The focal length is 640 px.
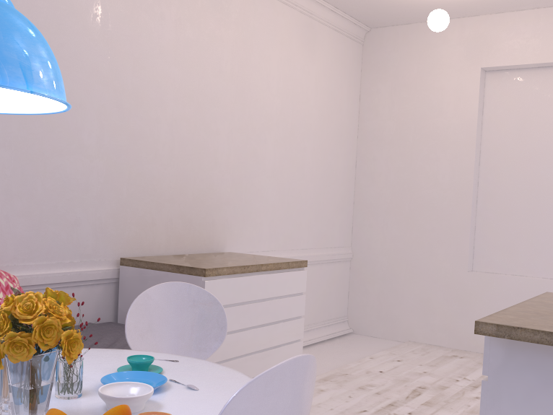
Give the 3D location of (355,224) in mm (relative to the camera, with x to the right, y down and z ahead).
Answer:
(770, 163, 6231)

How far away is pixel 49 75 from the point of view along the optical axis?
1466mm

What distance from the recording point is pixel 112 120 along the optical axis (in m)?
3.71

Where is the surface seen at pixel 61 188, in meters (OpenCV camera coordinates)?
(-1.15, -0.10, 3.43)

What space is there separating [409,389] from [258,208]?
5.68ft

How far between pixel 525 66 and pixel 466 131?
0.71 meters

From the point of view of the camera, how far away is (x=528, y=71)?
550 centimetres

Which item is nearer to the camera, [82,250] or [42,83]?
[42,83]

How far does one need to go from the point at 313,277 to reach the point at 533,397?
140 inches

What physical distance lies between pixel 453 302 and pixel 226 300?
2.85m

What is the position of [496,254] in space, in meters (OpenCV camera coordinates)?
(1.93, 0.41, 5.60)

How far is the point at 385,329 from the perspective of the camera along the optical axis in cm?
602

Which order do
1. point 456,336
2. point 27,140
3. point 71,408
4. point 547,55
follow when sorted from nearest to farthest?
point 71,408 → point 27,140 → point 547,55 → point 456,336

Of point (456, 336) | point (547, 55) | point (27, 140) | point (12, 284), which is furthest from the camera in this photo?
point (456, 336)

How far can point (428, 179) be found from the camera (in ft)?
19.1

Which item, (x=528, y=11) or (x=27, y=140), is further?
(x=528, y=11)

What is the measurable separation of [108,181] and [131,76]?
643 mm

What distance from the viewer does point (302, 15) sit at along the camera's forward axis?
17.5 feet

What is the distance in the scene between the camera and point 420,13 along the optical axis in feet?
18.6

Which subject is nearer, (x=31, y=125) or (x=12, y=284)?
(x=12, y=284)

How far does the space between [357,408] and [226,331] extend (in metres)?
1.43

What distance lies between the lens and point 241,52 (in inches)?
184

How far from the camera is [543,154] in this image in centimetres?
541
